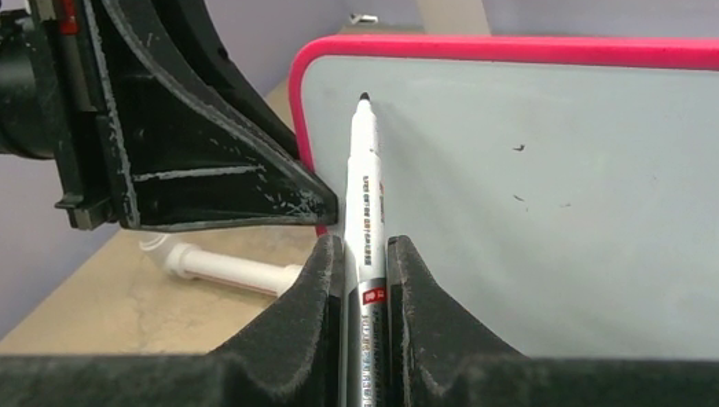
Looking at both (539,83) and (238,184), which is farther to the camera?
(238,184)

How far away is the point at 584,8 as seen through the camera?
0.652 m

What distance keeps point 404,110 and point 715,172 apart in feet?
0.317

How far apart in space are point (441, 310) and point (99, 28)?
17.2 cm

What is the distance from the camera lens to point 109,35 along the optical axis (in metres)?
0.217

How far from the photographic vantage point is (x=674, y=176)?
155 millimetres

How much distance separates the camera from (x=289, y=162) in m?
0.235

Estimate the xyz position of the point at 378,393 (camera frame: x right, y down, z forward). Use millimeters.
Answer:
(3, 32, 102)

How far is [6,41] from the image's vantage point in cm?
24.2

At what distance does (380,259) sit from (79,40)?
0.149 metres

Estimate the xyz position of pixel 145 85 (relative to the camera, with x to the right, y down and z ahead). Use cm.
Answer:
(-8.1, -4.5, 22.7)

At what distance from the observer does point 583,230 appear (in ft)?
0.583

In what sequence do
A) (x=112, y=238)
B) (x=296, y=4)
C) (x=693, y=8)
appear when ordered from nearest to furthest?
(x=693, y=8)
(x=112, y=238)
(x=296, y=4)

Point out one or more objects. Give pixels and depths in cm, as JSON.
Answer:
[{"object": "board", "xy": [674, 191], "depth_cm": 15.6}, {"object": "marker", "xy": [363, 171], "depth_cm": 16.2}]

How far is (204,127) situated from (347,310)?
13.3 centimetres

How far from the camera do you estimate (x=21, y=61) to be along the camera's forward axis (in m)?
0.237

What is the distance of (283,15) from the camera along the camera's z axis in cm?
84.2
